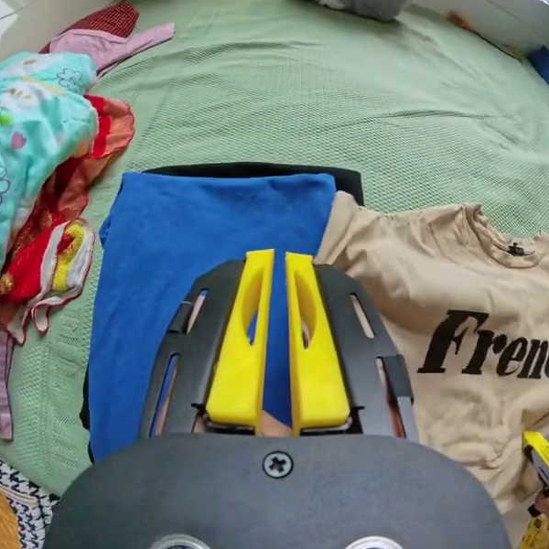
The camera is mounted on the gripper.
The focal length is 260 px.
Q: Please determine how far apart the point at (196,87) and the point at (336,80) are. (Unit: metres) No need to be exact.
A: 0.28 metres
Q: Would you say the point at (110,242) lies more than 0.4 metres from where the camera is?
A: no
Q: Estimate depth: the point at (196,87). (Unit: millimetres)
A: 411 millimetres
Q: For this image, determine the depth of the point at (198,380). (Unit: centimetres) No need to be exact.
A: 7 centimetres
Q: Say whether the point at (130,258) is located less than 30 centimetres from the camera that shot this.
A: yes
